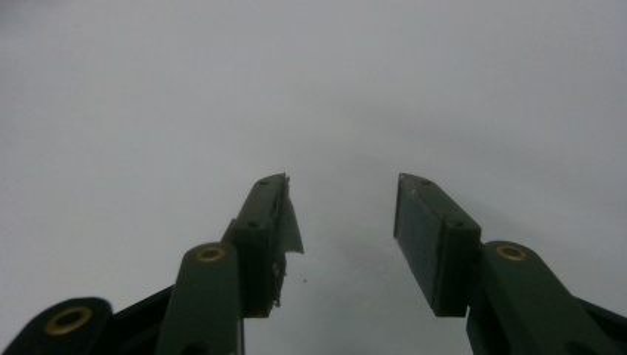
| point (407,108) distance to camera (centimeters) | 16.9 |
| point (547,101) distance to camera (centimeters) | 16.2 |
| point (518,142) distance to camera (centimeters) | 15.5 |
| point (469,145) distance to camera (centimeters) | 15.8 |
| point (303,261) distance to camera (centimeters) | 14.5 |
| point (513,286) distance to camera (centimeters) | 6.1 |
